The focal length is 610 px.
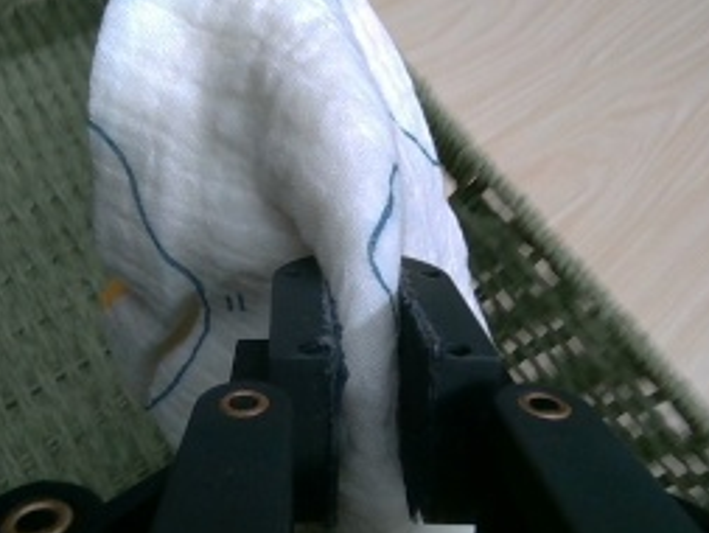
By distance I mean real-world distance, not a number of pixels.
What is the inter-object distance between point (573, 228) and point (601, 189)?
0.04 m

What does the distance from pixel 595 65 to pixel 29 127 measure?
36.7 cm

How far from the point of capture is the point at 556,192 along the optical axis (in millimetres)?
374

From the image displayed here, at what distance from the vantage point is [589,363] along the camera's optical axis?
21.2cm

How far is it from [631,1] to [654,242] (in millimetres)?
222

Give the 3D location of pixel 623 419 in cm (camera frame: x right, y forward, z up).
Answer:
(9.0, 21.3, -5.2)

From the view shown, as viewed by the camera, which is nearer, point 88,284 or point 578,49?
point 88,284

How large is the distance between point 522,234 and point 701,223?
0.839 ft

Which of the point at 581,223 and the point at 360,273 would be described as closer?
the point at 360,273

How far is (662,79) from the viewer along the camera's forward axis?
454 mm

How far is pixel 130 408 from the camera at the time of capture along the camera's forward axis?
0.24m

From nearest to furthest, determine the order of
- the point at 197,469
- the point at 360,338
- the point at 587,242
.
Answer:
the point at 197,469 < the point at 360,338 < the point at 587,242

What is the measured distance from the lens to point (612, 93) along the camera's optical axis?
0.43 meters

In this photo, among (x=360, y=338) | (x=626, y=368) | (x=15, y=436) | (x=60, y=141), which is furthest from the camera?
(x=60, y=141)

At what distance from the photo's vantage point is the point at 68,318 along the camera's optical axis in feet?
0.82

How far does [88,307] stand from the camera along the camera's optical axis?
0.25 meters

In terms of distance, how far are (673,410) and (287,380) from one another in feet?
0.55

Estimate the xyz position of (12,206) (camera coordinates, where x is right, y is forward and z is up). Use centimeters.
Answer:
(-15.5, 26.3, 2.7)

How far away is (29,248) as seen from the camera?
0.844 feet

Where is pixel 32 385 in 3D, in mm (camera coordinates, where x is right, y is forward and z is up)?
(-130, 234, -48)

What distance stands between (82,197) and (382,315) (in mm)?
228

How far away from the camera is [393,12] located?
39.7 cm

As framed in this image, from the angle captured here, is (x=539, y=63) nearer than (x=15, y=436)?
No
